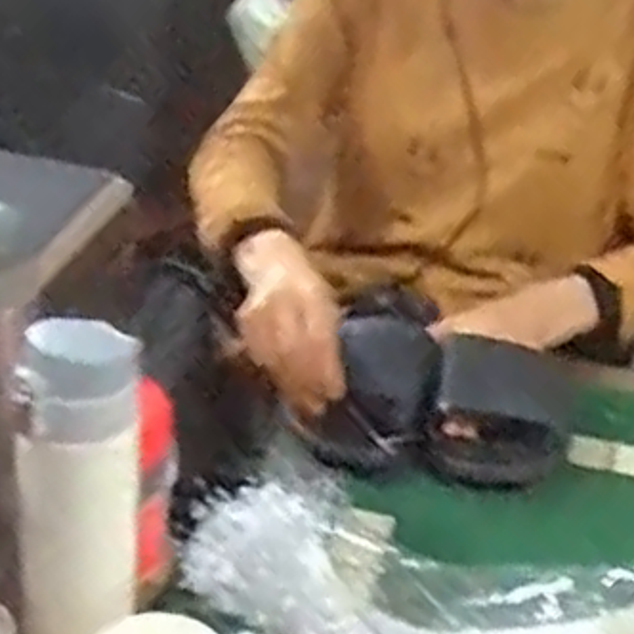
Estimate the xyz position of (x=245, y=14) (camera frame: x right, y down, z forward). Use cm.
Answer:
(-16.0, -67.2, 261.9)

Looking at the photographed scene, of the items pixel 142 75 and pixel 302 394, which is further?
pixel 142 75

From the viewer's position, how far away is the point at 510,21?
1.07 meters

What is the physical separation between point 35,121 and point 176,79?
7.82 inches

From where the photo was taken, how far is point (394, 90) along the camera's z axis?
1.11 metres

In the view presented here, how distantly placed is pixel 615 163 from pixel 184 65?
645mm

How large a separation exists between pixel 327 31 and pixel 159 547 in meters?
0.59

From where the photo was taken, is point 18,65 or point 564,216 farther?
point 18,65

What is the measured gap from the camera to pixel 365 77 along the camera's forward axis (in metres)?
1.13

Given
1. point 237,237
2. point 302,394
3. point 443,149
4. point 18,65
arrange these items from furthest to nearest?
1. point 18,65
2. point 443,149
3. point 237,237
4. point 302,394

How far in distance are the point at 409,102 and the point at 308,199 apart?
19.3 cm

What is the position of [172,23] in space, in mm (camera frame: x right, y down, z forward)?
(-185, -377, 1507)

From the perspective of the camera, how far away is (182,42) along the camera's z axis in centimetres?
152.1

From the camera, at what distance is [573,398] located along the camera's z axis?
36.97 inches

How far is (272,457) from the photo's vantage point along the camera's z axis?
0.82 m

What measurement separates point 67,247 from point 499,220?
1.339ft

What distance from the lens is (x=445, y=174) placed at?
1113 millimetres

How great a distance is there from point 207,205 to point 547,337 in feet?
1.02

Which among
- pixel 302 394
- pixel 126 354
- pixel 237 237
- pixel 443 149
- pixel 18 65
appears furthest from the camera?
pixel 18 65

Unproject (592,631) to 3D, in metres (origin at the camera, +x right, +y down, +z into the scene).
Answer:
(0.167, 0.191, 0.729)

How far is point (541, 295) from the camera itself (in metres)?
1.01

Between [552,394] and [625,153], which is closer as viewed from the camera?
[552,394]

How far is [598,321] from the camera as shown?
3.370 ft
